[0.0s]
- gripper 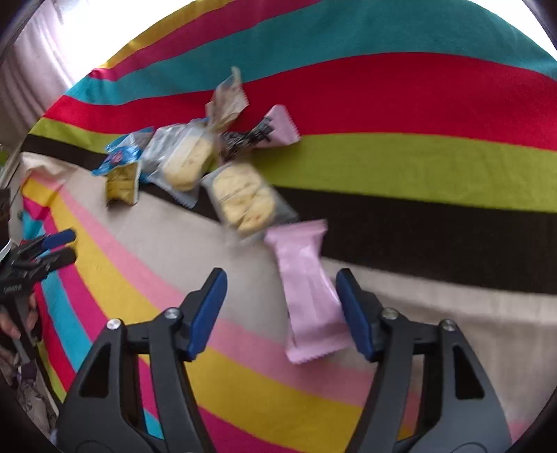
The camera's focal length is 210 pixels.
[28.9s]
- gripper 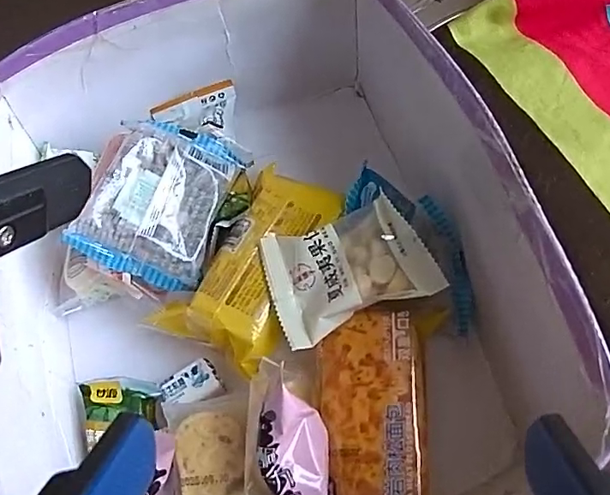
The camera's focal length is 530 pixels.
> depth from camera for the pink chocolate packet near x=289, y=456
21.0cm.
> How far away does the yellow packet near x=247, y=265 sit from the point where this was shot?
27.5cm.
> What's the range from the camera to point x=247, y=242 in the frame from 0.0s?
15.6cm.
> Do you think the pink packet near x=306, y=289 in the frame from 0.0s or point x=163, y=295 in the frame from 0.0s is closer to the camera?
The pink packet near x=306, y=289 in the frame from 0.0s.
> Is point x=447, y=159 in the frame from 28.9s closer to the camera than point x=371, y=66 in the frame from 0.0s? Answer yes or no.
No.
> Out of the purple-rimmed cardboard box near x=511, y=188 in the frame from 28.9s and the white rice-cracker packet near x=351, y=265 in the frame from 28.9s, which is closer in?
The purple-rimmed cardboard box.
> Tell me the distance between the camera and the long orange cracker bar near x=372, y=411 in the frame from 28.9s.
23.0cm.
